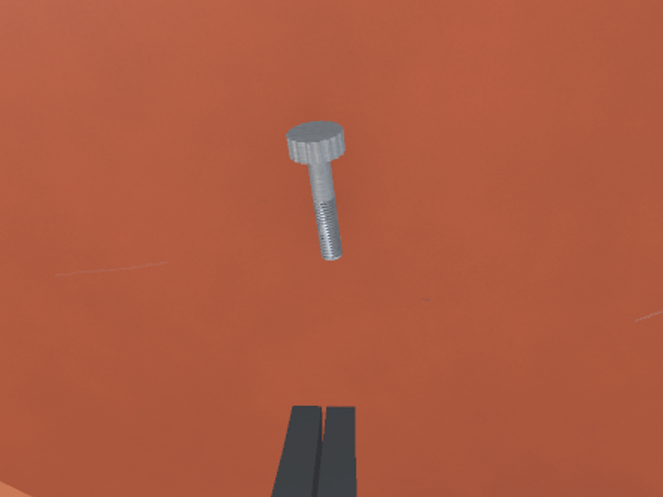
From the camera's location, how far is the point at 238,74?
0.187 metres

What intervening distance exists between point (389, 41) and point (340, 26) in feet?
0.041

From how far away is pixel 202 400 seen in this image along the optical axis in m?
0.247

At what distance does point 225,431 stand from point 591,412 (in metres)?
0.122

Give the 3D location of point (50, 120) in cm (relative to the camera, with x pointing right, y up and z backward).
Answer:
(-7.3, 3.3, -19.8)

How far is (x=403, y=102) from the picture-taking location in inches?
7.38

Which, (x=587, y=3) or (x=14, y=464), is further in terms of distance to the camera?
(x=14, y=464)

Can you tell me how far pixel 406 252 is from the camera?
211 millimetres

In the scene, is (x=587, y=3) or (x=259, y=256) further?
(x=259, y=256)

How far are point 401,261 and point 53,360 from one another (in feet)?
0.385

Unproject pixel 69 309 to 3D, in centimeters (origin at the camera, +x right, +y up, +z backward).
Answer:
(-8.0, -1.8, -23.1)

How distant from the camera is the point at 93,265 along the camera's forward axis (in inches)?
8.73

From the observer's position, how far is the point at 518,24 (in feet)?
0.574

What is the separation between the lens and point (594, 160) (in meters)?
0.191

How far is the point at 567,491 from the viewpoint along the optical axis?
257mm

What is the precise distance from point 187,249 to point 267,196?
0.030 metres

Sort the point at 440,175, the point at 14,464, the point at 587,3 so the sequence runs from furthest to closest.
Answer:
the point at 14,464 → the point at 440,175 → the point at 587,3

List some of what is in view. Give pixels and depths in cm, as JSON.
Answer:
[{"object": "bolt", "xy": [319, 153], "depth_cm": 18.1}]
